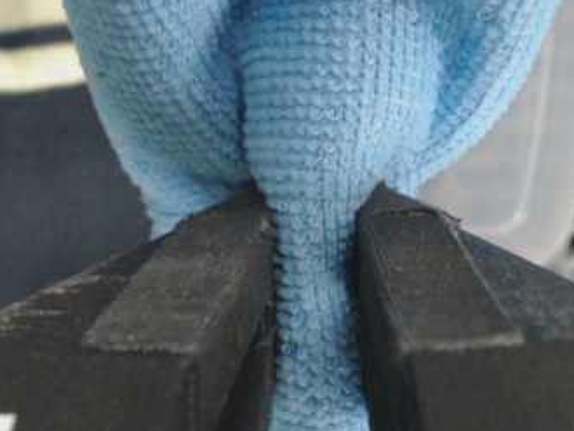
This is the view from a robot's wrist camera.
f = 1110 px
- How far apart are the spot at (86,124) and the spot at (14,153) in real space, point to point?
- approximately 23 millimeters
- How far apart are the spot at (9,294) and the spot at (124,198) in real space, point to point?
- approximately 47 millimeters
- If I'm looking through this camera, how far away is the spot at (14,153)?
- approximately 333 millimeters
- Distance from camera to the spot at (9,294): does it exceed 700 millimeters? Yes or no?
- no
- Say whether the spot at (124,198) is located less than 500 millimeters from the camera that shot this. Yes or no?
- yes
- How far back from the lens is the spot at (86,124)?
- approximately 332 millimeters
